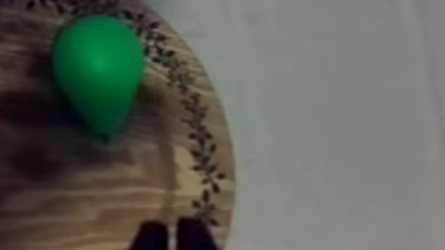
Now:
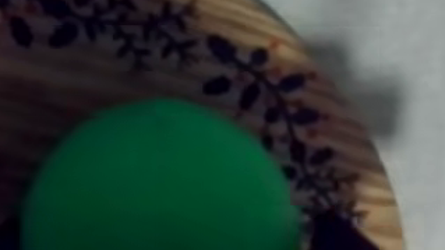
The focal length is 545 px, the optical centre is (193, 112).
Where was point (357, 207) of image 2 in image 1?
[190, 76]
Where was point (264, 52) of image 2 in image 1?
[143, 16]
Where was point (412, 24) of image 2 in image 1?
[202, 8]
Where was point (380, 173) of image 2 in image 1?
[196, 62]
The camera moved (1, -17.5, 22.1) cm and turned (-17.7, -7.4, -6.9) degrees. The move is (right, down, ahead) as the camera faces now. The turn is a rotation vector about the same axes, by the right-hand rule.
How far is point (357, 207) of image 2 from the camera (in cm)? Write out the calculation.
In image 1: (190, 76)
Lens distortion: too large to triangulate
Estimated depth ≈ 15.7 cm
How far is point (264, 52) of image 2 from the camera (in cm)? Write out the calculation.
In image 1: (143, 16)
Lens distortion: small
Corrected for the turn = (143, 16) rotated by (17.7, 7.4, 6.9) degrees = (236, -175)
Shift in y = -175 − 52 = -227 px
Pixels from centre = -175 − 112 = -287 px
Depth = (focal length × move down − pixels from centre × move ahead) ÷ shift = (545 × (-17.5) − (-287) × 22.1) ÷ (-227) = (-9537.5 − (-6342.7)) ÷ (-227) = -3194.8 ÷ (-227) = 14.1 cm
